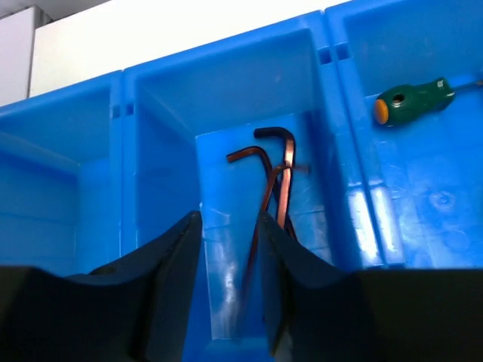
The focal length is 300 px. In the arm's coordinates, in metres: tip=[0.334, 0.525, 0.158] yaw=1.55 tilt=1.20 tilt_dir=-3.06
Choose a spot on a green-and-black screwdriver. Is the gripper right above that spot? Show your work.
Green-and-black screwdriver: at (404, 102)
Going straight down, the gripper lands at: (269, 244)
Error right in the picture ≈ 0.120 m
Error up in the picture ≈ 0.110 m
Picture right, in the arm's axes = (cos(yaw), sin(yaw)) = (cos(1.55), sin(1.55)) = (0.021, 1.000)
Picture up, in the arm's axes = (-sin(yaw), cos(yaw)) = (-1.000, 0.021)
Move = error right * picture right + error up * picture up = 0.120 * (0.021, 1.000) + 0.110 * (-1.000, 0.021) = (-0.107, 0.122) m
New position = tip + move = (0.334, 0.525) + (-0.107, 0.122) = (0.227, 0.647) m
Distance to move = sqrt((-0.107)^2 + 0.122^2) = 0.162 m
Lined up (within 0.02 m)? 0.162 >= 0.02, so no
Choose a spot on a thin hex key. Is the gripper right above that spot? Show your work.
Thin hex key: at (253, 150)
Going straight down, the gripper lands at: (269, 244)
Error right in the picture ≈ -0.012 m
Error up in the picture ≈ 0.090 m
Picture right, in the arm's axes = (cos(yaw), sin(yaw)) = (cos(1.55), sin(1.55)) = (0.021, 1.000)
Picture up, in the arm's axes = (-sin(yaw), cos(yaw)) = (-1.000, 0.021)
Move = error right * picture right + error up * picture up = -0.012 * (0.021, 1.000) + 0.090 * (-1.000, 0.021) = (-0.090, -0.010) m
New position = tip + move = (0.334, 0.525) + (-0.090, -0.010) = (0.244, 0.515) m
Distance to move = sqrt((-0.090)^2 + (-0.010)^2) = 0.091 m
Lined up (within 0.02 m)? 0.091 >= 0.02, so no
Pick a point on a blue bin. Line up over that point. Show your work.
Blue bin: at (423, 173)
Going straight down, the gripper lands at: (269, 244)
Error right in the picture ≈ 0.134 m
Error up in the picture ≈ 0.056 m
Picture right, in the arm's axes = (cos(yaw), sin(yaw)) = (cos(1.55), sin(1.55)) = (0.021, 1.000)
Picture up, in the arm's axes = (-sin(yaw), cos(yaw)) = (-1.000, 0.021)
Move = error right * picture right + error up * picture up = 0.134 * (0.021, 1.000) + 0.056 * (-1.000, 0.021) = (-0.053, 0.135) m
New position = tip + move = (0.334, 0.525) + (-0.053, 0.135) = (0.281, 0.660) m
Distance to move = sqrt((-0.053)^2 + 0.135^2) = 0.145 m
Lined up before moving (within 0.02 m)? 0.145 >= 0.02, so no
